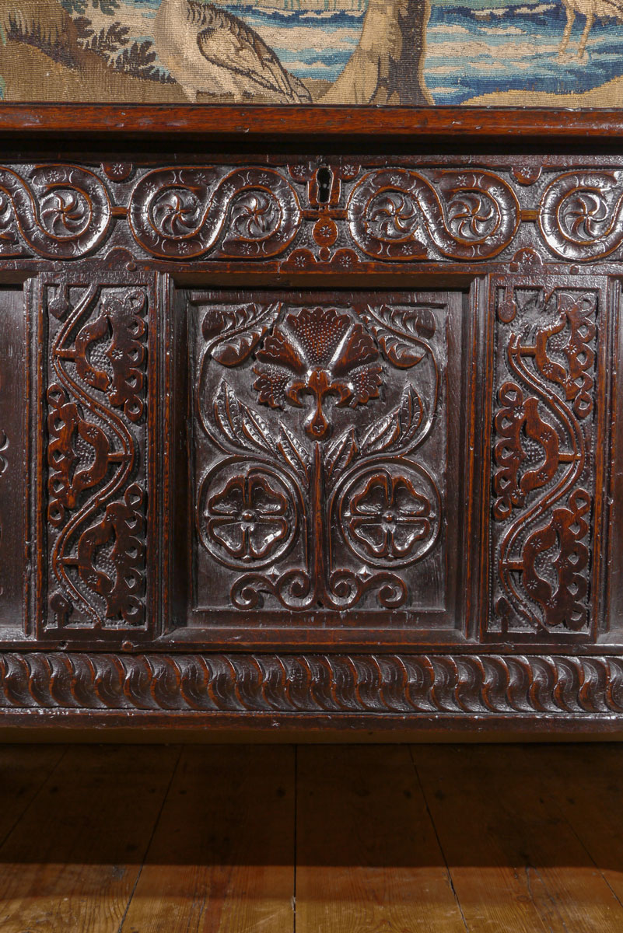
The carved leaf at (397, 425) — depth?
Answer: 82.4 centimetres.
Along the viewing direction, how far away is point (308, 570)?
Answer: 82.7 centimetres.
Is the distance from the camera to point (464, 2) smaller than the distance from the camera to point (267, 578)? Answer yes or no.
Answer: No.
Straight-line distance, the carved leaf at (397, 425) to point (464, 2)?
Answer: 57.0 centimetres.
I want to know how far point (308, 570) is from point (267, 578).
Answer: 3.8 centimetres.
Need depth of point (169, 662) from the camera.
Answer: 81.9 centimetres.
